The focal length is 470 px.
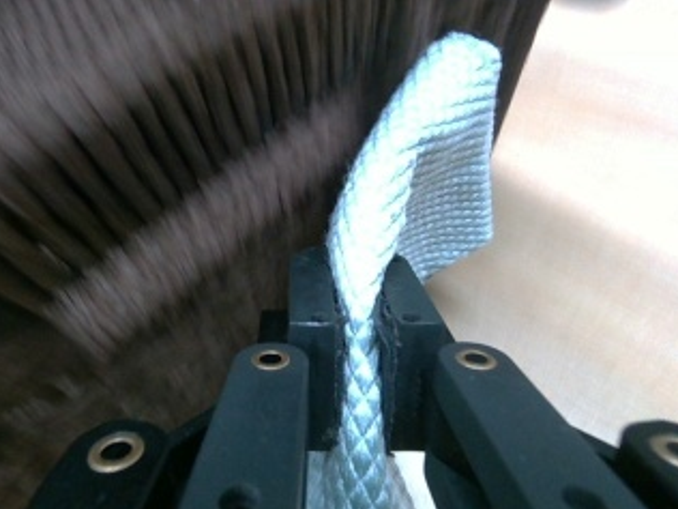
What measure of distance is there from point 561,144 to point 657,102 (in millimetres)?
60

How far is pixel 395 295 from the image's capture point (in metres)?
0.09

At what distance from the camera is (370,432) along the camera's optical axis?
0.08 metres

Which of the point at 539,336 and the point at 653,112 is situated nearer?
the point at 539,336

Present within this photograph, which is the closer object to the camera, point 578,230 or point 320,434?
point 320,434

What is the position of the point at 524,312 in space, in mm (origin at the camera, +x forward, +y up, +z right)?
(180, -22, 69)

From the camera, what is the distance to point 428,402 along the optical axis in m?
0.08

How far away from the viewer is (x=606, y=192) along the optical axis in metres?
0.21

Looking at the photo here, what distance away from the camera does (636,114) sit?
0.784 feet

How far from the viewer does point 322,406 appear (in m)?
0.08

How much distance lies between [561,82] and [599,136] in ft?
0.14

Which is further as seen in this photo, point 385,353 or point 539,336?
point 539,336

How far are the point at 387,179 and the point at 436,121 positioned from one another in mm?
17

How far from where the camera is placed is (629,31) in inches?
11.01

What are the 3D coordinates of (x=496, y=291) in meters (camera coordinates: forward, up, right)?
(0.185, -0.014, 0.060)

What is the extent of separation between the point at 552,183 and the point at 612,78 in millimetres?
89

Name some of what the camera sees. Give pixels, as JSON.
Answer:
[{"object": "pale strap", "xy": [430, 160]}]

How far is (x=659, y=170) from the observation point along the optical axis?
0.22 meters
